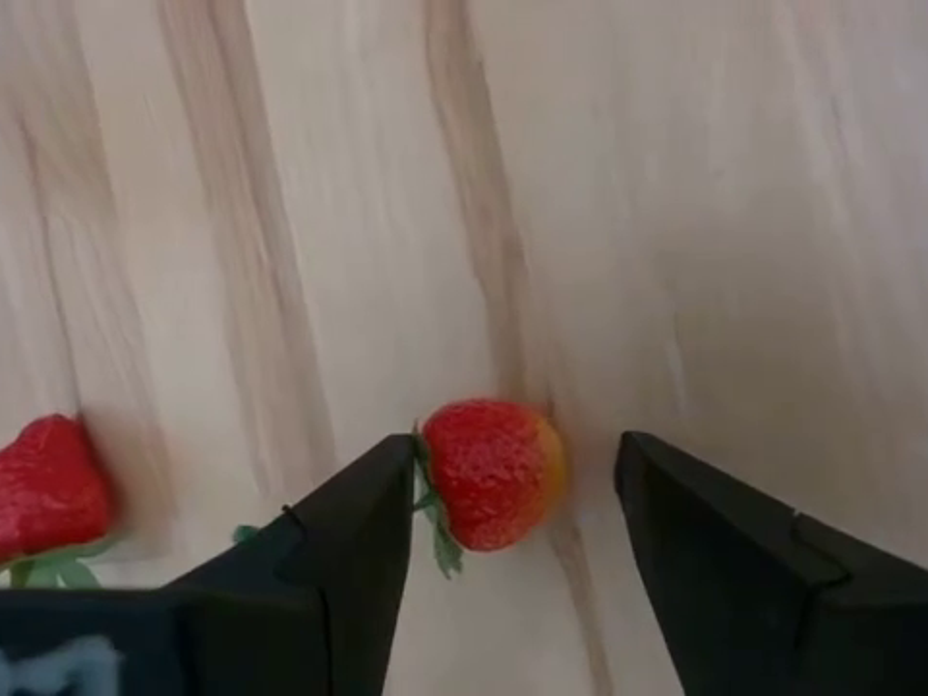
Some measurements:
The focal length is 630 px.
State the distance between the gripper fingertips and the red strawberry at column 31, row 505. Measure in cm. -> Roughly 11.2 centimetres.
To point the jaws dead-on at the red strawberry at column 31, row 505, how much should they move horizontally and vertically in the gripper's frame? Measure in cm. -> Left: 10.7 centimetres, down: 2.6 centimetres.
